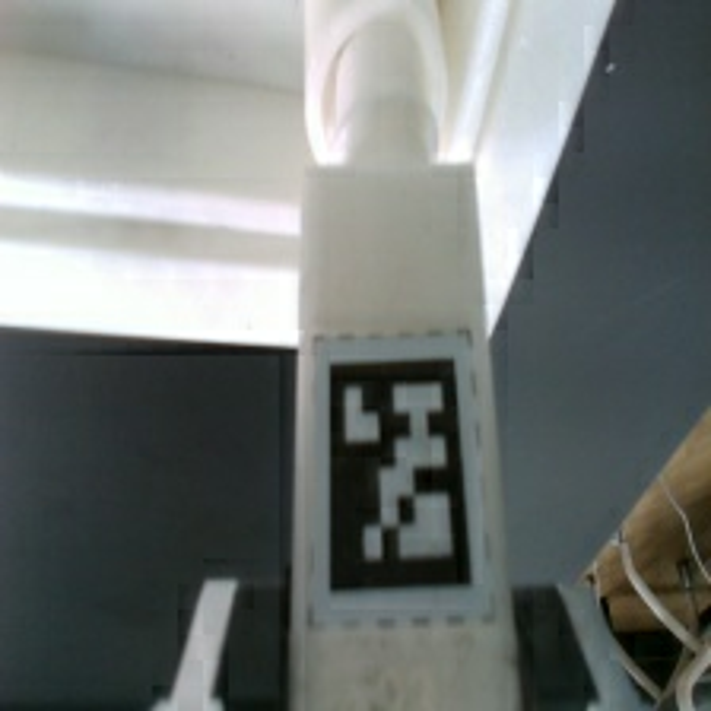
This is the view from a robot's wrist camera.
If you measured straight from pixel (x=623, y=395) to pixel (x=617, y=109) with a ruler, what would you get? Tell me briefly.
A string stretched from pixel (x=623, y=395) to pixel (x=617, y=109) would measure 10.5 centimeters.
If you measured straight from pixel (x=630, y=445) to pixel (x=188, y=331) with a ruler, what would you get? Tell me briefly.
A string stretched from pixel (x=630, y=445) to pixel (x=188, y=331) would measure 22.4 centimeters.
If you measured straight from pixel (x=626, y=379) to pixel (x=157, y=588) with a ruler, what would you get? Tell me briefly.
A string stretched from pixel (x=626, y=379) to pixel (x=157, y=588) would measure 26.2 centimeters.
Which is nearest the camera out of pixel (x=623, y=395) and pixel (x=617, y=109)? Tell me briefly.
The nearer to the camera, of pixel (x=623, y=395) and pixel (x=617, y=109), is pixel (x=617, y=109).
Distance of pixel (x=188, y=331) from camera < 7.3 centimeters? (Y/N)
N
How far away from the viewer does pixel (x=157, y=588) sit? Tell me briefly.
Relative to the camera, pixel (x=157, y=588) sits at a depth of 29.8 centimeters.
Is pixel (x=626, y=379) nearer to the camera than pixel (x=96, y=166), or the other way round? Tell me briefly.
Out of pixel (x=96, y=166) and pixel (x=626, y=379), closest to the camera is pixel (x=96, y=166).
